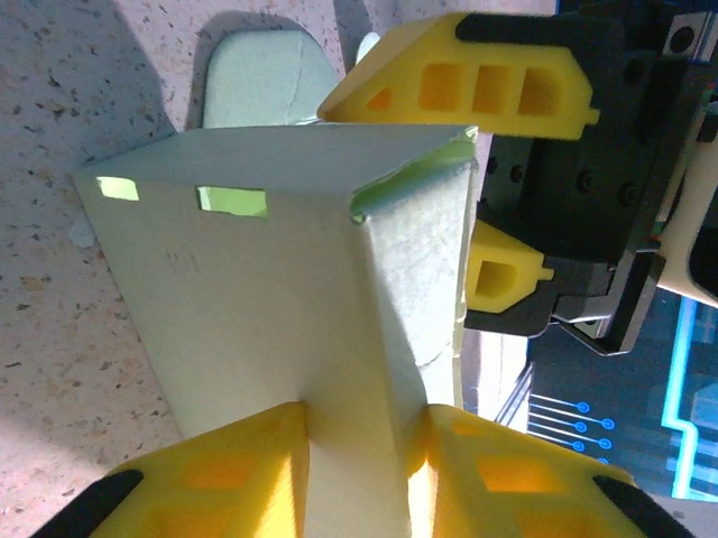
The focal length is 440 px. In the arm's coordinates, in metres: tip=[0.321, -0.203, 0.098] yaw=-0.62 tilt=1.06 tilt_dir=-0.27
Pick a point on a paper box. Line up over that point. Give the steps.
Paper box: at (269, 279)
Where the gripper would land: (219, 381)
Error right in the picture ≈ -0.016 m (measured parallel to the ground, though from here the point appears right of the landing spot)
Error up in the picture ≈ 0.034 m
Picture right, in the arm's axes = (cos(yaw), sin(yaw)) = (cos(-0.62), sin(-0.62)) = (0.814, -0.581)
Picture up, in the arm's axes = (-sin(yaw), cos(yaw)) = (0.581, 0.814)
Move = error right · picture right + error up · picture up = -0.016 · (0.814, -0.581) + 0.034 · (0.581, 0.814) = (0.007, 0.037) m
Target = tip + move = (0.321, -0.203) + (0.007, 0.037) = (0.328, -0.166) m
Length of the move = √(0.007² + 0.037²) = 0.038 m
Already lined up (within 0.02 m)? 0.038 ≥ 0.02, so no
